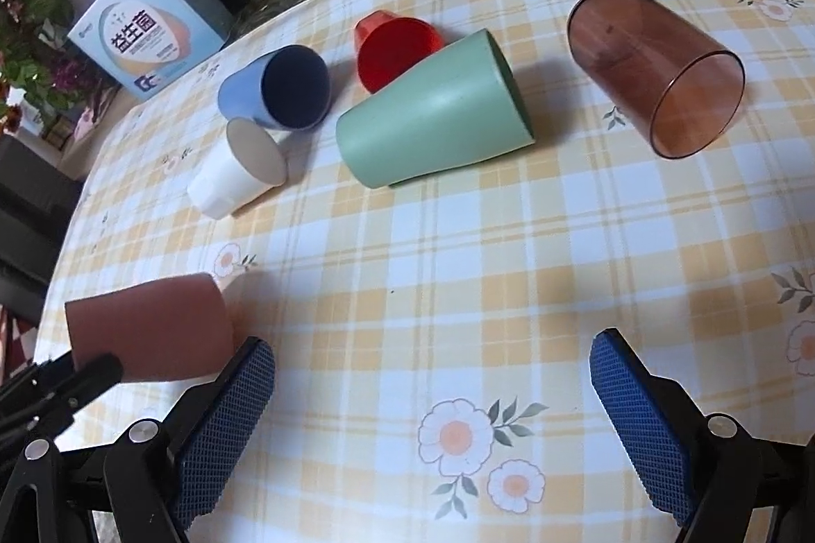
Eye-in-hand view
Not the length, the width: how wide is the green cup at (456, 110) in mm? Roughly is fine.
59 mm
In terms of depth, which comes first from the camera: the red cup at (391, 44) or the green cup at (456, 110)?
the green cup
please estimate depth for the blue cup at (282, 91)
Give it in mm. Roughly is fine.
320 mm
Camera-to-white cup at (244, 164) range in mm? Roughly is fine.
282 mm
